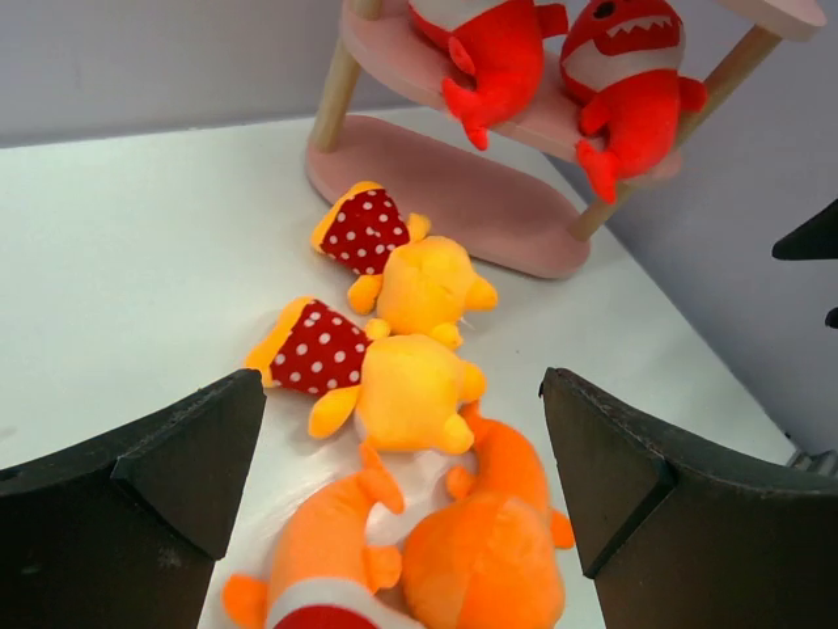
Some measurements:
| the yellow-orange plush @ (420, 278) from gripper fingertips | 33.9 centimetres. |
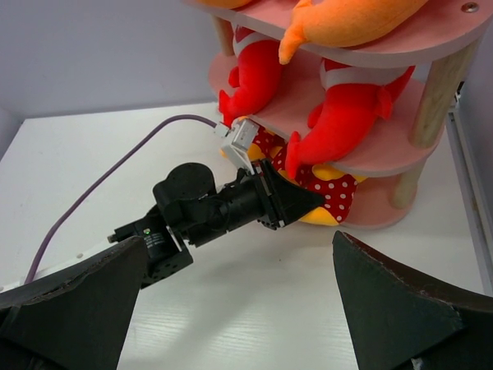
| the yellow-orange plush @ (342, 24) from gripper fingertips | 19.0 centimetres. |
